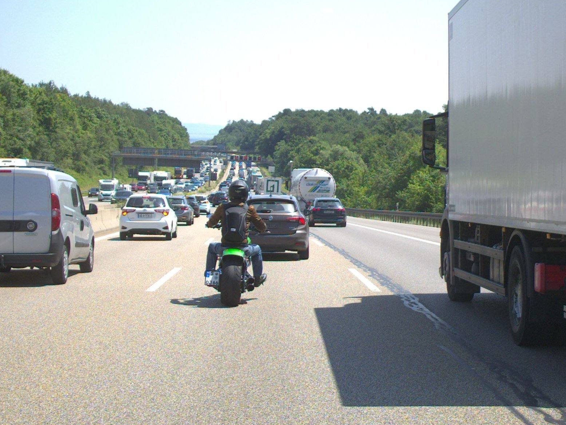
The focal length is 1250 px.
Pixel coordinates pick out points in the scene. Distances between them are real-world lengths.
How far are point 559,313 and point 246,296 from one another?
17.9 feet

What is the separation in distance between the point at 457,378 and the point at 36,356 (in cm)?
390

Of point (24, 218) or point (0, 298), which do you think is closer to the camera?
point (0, 298)

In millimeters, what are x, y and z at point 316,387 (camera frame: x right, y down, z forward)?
(259, 1342, 9640)

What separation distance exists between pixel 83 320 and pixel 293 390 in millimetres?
5681

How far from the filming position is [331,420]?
826cm

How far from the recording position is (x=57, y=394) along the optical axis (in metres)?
9.41

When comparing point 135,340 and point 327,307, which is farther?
point 327,307

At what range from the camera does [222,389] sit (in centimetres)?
963

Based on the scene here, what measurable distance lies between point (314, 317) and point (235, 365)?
14.3 feet

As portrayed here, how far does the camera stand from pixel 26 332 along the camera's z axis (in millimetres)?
13485

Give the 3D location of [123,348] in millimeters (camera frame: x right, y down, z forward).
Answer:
(-1529, 1299, 12003)

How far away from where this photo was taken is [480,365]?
35.9 feet

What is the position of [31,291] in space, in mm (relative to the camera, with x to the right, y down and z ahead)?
(-3738, 1164, 18676)

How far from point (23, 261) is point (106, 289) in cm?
135

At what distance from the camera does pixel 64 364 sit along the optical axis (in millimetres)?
10843

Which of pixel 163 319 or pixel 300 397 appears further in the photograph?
pixel 163 319

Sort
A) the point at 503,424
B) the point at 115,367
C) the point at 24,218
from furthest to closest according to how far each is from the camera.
the point at 24,218
the point at 115,367
the point at 503,424

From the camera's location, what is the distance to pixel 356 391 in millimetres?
9503

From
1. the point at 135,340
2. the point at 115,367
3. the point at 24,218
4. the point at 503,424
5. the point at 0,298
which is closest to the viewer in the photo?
the point at 503,424

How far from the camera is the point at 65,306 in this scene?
53.7 feet

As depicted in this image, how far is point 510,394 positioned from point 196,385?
7.97ft

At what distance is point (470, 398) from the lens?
9.08m
